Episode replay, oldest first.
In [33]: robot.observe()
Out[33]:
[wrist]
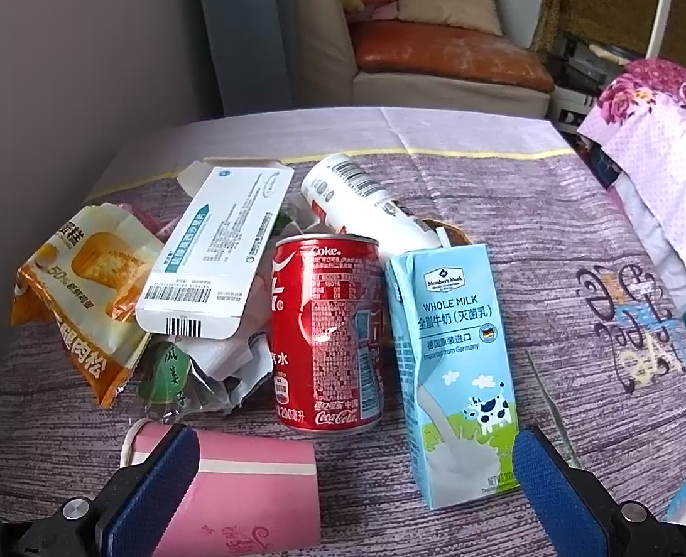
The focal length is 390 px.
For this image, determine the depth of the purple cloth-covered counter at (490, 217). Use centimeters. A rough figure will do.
Approximately 33 centimetres
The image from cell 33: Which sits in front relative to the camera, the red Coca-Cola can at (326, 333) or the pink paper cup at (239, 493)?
The pink paper cup
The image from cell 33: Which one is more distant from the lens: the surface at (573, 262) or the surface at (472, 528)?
The surface at (573, 262)
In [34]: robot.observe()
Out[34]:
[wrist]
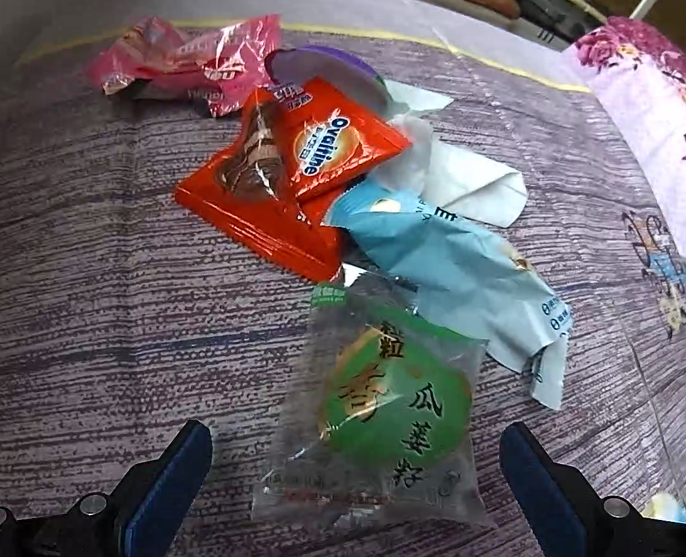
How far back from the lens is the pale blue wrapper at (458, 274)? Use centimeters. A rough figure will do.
Approximately 15 centimetres
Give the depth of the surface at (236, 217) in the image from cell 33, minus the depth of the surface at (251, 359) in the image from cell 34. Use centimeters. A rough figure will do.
7 centimetres
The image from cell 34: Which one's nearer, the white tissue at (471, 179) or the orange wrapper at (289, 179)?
The orange wrapper
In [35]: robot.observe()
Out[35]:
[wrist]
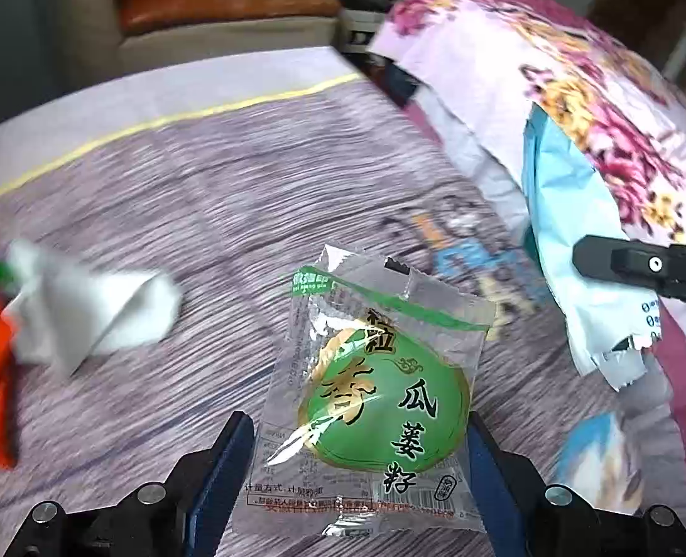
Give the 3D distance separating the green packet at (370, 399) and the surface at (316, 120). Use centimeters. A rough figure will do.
Approximately 29 centimetres
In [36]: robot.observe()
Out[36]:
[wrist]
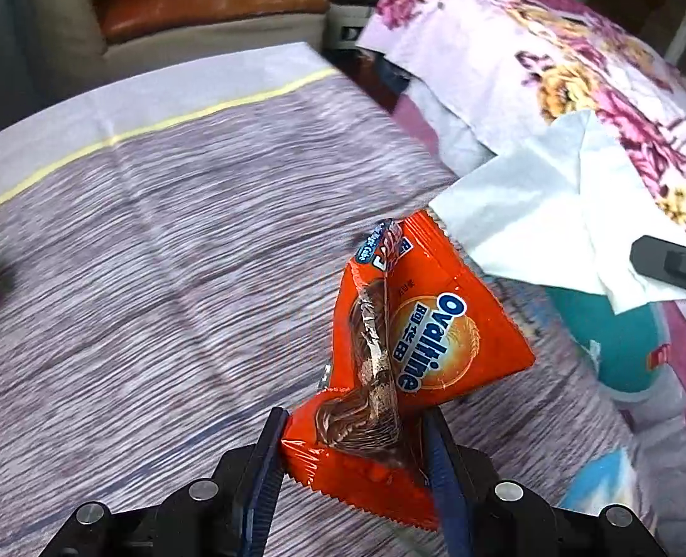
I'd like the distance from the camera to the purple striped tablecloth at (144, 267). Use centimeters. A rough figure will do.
Approximately 20 centimetres
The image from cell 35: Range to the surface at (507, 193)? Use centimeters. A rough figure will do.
Approximately 60 centimetres
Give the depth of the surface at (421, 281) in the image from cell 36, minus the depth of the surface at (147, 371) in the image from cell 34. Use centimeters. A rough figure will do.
-2 centimetres
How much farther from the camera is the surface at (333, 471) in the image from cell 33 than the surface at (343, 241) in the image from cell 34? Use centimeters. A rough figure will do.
3 centimetres
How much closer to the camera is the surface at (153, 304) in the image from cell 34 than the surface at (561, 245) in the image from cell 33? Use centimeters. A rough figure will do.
16 centimetres
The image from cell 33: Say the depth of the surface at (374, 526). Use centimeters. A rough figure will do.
Approximately 17 centimetres
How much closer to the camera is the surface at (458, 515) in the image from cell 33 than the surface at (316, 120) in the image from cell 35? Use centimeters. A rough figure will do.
16 centimetres
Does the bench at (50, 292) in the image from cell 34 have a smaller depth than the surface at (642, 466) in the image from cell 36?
Yes
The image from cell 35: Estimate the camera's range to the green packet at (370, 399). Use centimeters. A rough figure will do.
Approximately 10 centimetres
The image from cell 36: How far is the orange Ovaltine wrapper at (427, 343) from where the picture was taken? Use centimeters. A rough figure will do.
Approximately 10 centimetres
